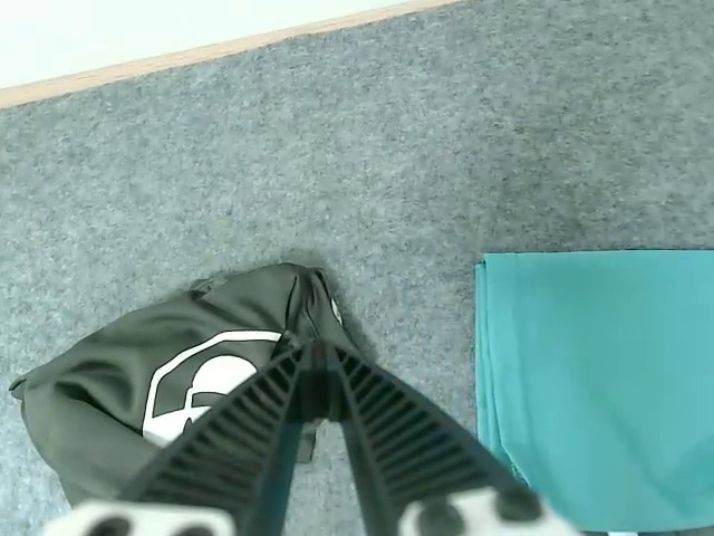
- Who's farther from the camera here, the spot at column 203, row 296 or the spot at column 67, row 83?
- The spot at column 67, row 83 is further.
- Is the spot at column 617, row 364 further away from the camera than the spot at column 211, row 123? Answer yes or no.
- No
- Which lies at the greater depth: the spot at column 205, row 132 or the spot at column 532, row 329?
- I think the spot at column 205, row 132.
